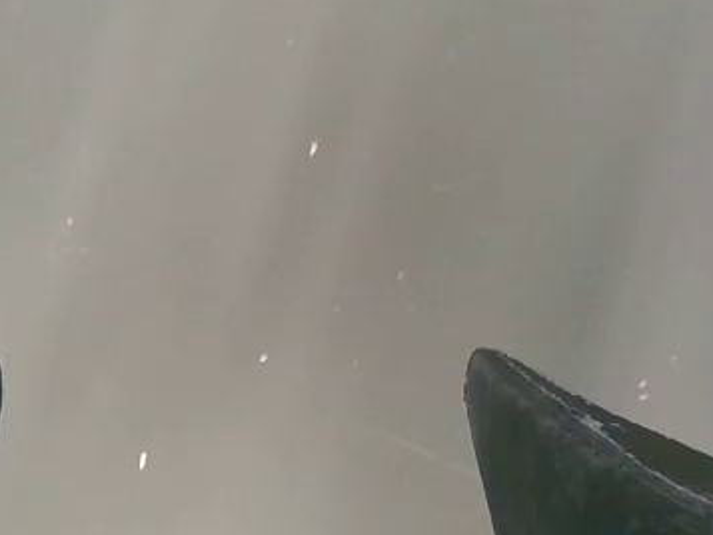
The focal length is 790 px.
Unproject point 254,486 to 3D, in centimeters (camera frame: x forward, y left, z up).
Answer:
(38.2, 5.0, -10.7)

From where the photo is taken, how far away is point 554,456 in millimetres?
114

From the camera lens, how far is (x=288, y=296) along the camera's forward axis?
0.385 m

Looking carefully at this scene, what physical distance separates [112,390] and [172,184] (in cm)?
11.7

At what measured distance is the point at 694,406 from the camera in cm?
32.1

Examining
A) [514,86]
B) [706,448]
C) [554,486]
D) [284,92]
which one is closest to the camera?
[554,486]

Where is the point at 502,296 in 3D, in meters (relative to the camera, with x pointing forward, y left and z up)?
(0.350, -0.062, -0.012)

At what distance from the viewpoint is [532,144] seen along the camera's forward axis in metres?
0.352

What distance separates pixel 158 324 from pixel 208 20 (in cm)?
16.7

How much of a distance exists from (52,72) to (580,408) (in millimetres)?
423

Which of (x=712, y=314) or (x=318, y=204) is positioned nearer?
(x=712, y=314)

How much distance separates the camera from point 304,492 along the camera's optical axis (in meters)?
0.373

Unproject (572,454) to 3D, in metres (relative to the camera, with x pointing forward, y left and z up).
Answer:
(0.108, -0.028, -0.025)

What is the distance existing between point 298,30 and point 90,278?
0.178 m

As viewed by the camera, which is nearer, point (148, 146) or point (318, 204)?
point (318, 204)

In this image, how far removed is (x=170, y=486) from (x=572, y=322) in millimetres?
214

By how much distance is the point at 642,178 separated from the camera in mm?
335

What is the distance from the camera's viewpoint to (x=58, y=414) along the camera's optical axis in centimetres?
42.8

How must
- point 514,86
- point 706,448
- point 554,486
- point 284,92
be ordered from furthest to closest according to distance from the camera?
point 284,92
point 514,86
point 706,448
point 554,486

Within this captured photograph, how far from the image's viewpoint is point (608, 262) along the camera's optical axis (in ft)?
1.105

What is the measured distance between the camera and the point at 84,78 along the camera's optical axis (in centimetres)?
44.4

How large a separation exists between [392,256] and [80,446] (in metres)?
0.205

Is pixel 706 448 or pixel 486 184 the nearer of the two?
pixel 706 448
